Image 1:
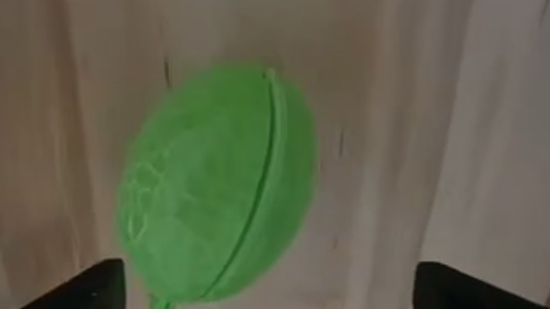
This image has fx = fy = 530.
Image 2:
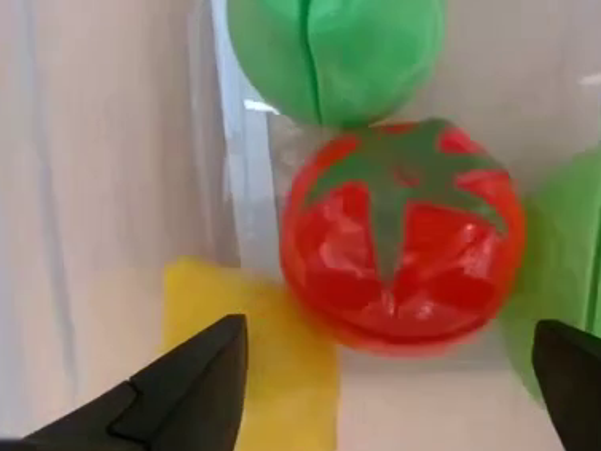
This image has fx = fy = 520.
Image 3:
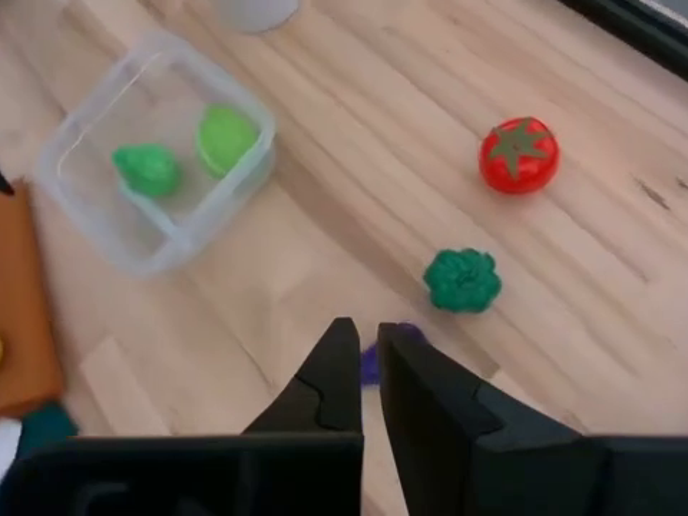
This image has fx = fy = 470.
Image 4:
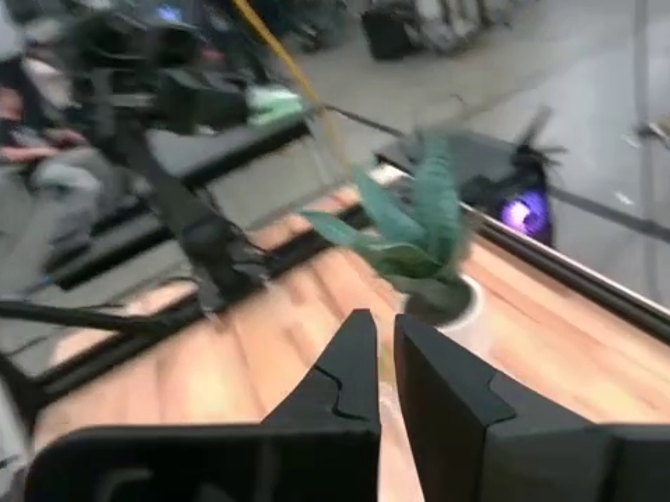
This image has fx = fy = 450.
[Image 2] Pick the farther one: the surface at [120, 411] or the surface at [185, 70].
The surface at [185, 70] is further away.
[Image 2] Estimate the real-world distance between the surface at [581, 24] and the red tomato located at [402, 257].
Roughly 0.101 meters in a straight line.
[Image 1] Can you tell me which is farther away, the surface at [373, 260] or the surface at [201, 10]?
The surface at [373, 260] is deeper.
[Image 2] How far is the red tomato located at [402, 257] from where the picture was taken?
0.087 meters or so.
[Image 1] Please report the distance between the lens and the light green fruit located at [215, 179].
The camera is 0.124 meters from the light green fruit located at [215, 179].
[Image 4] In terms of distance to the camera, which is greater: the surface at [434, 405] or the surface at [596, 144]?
The surface at [596, 144] is the more distant one.
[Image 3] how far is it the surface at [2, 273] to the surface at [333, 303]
Looks like 0.322 meters.
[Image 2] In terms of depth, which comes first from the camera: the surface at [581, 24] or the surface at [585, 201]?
The surface at [585, 201] sits closer.
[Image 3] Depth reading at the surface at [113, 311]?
I'd estimate 0.409 meters.
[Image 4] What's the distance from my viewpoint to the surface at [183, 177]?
Around 1.010 meters.
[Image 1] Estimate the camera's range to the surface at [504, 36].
Approximately 0.161 meters.
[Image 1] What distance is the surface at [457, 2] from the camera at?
Roughly 0.156 meters.
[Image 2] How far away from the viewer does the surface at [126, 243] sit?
Its depth is about 0.159 meters.
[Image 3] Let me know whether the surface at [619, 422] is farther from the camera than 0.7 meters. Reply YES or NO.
NO.
